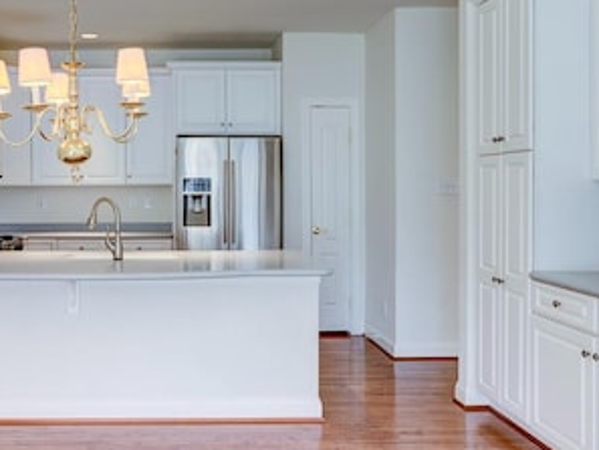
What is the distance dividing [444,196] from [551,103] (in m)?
2.12

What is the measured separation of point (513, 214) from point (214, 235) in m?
2.96

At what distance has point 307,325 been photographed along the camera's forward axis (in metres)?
4.23

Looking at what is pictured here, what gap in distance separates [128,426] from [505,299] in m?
2.08

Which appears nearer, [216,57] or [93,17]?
[93,17]

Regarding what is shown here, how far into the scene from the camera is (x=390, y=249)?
5.98 metres

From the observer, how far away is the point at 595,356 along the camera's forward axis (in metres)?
3.17

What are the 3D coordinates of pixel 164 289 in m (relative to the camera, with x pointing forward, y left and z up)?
(4.13, 0.72, -0.34)

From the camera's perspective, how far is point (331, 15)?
5832 millimetres

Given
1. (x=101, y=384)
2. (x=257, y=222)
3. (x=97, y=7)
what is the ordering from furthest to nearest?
1. (x=257, y=222)
2. (x=97, y=7)
3. (x=101, y=384)

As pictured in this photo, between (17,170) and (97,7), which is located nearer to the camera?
(97,7)

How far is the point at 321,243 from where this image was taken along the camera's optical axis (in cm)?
669

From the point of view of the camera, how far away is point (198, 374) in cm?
419

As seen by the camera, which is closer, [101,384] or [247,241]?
[101,384]

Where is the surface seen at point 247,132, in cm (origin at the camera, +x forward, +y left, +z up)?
(659, 44, 78)

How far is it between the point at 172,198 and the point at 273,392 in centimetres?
322

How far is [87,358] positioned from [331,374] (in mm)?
1832

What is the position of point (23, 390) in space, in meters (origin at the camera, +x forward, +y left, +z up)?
(4.14, 1.48, -0.89)

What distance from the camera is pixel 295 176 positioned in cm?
660

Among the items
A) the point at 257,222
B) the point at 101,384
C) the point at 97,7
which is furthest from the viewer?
the point at 257,222

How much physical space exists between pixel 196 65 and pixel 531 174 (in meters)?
3.54

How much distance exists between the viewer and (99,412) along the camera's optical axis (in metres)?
4.15

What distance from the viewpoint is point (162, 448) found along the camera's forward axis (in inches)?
147
